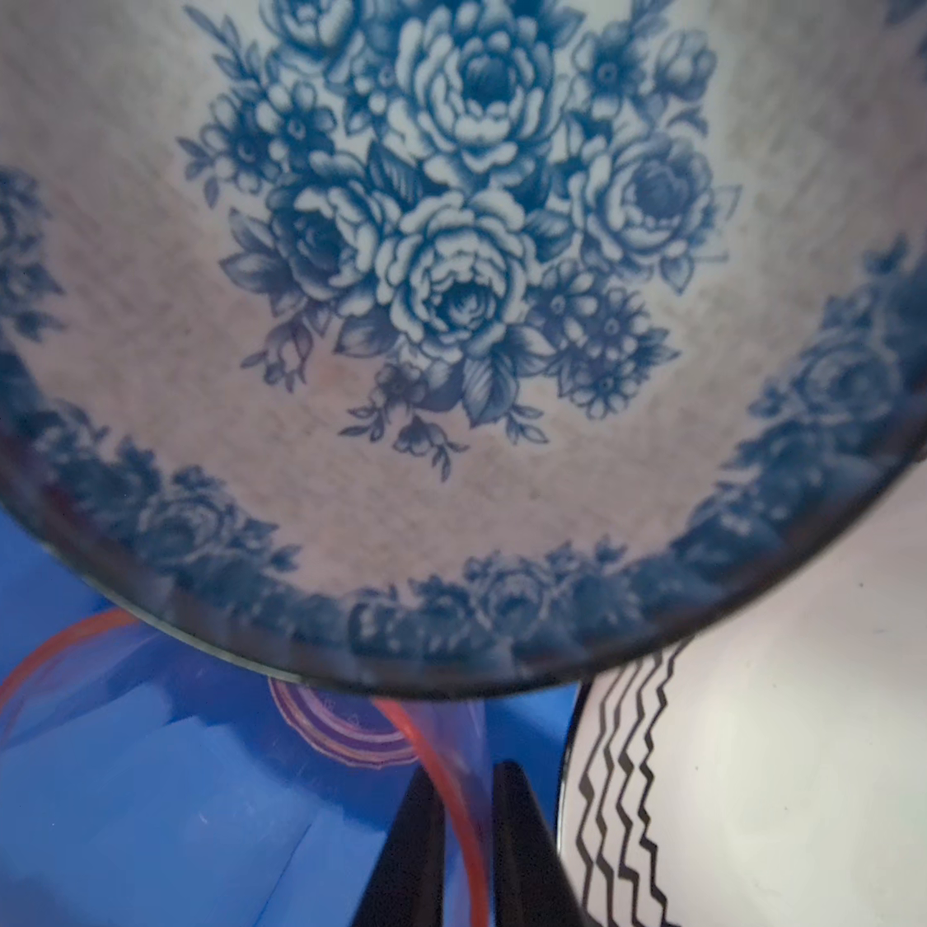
Question: For alignment with the plate @ (430, 331), what lateral step should the arm take?
Answer: Maybe 0.5 centimeters to the left.

Question: Find the gripper-frame vertical offset from the pointing axis to the plate @ (430, 331).
Answer: A correction of 6.6 centimeters up.

Question: What advance is still needed to bring the fingertips level with the plate @ (430, 331)?
Answer: Approx. 3.5 centimeters.

